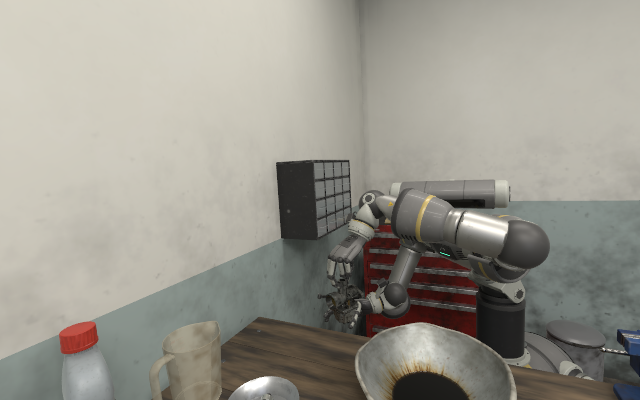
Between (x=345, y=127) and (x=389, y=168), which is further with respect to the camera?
(x=389, y=168)

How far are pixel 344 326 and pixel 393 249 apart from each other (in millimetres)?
568

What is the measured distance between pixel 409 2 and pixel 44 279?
231.7 centimetres

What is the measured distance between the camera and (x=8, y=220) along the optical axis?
48.3 centimetres

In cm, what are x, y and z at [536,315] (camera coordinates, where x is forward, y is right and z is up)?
(190.8, 135.6, -72.4)

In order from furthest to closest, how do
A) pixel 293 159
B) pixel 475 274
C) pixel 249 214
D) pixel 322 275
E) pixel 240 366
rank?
pixel 322 275 > pixel 293 159 > pixel 475 274 > pixel 249 214 > pixel 240 366

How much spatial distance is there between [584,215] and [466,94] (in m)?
0.977

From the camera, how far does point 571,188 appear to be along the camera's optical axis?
69.25 inches

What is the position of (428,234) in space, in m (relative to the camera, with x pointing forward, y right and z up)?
(0.625, 0.223, -0.071)

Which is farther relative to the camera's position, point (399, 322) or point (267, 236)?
point (399, 322)

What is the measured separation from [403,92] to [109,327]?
203.2cm

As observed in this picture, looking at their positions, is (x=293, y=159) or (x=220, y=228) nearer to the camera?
(x=220, y=228)

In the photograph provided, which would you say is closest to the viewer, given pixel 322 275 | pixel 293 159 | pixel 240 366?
pixel 240 366

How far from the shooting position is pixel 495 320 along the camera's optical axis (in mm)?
1098

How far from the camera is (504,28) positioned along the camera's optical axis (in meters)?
1.803

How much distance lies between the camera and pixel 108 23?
622mm

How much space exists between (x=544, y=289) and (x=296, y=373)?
6.006ft

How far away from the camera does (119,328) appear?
0.638 metres

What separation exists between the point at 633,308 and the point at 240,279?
2.167m

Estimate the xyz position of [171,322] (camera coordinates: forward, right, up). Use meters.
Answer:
(0.752, -0.367, -0.303)

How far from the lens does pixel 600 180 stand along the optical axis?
1700mm

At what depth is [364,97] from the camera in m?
2.199

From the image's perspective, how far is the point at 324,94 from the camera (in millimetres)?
1598
